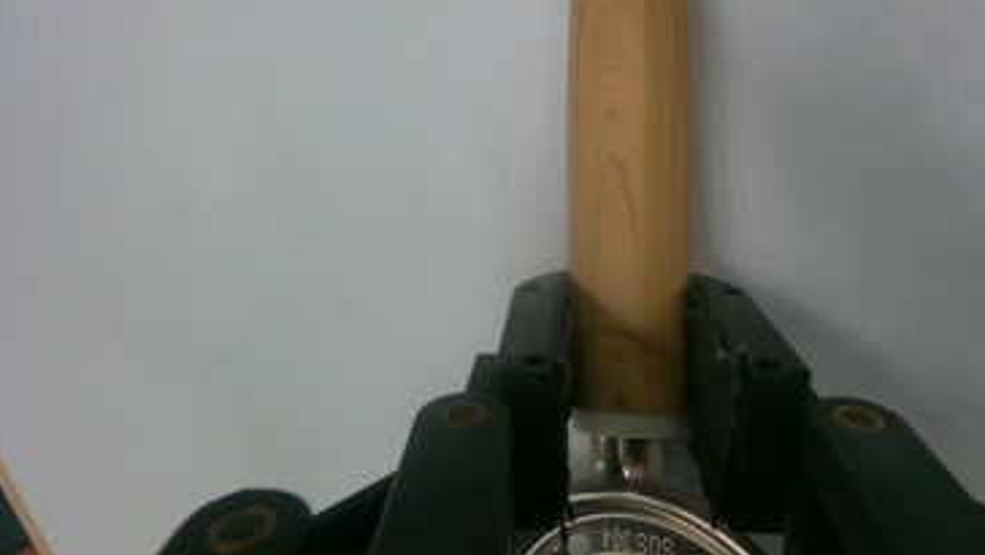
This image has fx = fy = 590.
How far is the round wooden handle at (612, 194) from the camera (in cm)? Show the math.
Real size ≈ 1.9 cm
Endpoints: (569, 194), (688, 194)
Size in the image = 688 − 569 = 119 px
Distance from the camera = focal length × real size ÷ size in the image = 590 × 1.9 ÷ 119 = 9.4 cm
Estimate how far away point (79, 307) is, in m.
0.149
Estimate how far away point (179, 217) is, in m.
0.142
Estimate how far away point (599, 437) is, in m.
0.093
